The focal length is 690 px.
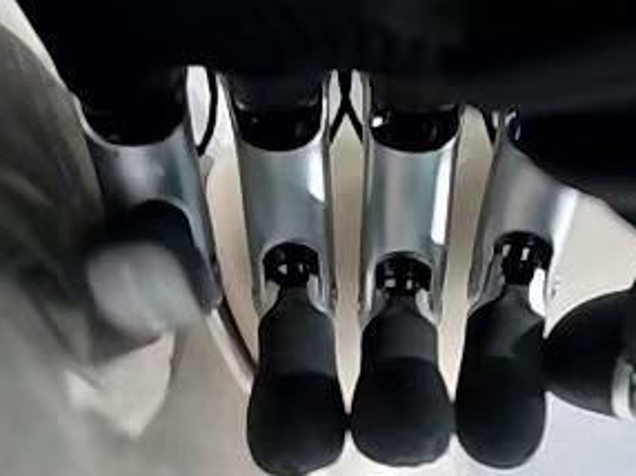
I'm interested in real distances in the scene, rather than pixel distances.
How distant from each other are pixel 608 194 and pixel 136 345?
0.097 meters

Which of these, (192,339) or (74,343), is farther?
(192,339)

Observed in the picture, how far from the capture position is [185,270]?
0.125 m

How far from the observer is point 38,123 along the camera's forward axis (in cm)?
13.1

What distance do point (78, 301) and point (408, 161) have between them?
6.3 cm

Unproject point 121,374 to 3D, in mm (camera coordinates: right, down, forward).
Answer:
(-37, 26, 132)

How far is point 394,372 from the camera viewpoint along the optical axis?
0.386 ft

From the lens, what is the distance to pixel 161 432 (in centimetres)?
13.8

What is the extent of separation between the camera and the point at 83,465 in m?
0.114

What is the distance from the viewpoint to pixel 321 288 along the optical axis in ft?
0.464

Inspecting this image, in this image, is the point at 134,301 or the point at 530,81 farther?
the point at 134,301

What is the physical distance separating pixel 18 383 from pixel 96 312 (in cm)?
2.3

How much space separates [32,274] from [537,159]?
8.2cm

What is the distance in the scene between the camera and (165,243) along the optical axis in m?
0.124

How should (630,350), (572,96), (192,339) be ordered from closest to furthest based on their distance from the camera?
1. (572,96)
2. (630,350)
3. (192,339)

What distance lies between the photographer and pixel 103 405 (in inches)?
4.89

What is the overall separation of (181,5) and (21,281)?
0.059 m

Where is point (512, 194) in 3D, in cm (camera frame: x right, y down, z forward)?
(3.5, -0.7, 12.6)

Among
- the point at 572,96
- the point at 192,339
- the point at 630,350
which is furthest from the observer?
the point at 192,339

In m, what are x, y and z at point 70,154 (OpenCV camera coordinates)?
(-0.045, -0.014, 0.137)

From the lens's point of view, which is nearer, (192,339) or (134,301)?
(134,301)

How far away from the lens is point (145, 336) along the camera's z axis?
14.0 cm

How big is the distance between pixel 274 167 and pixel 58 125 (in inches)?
1.60
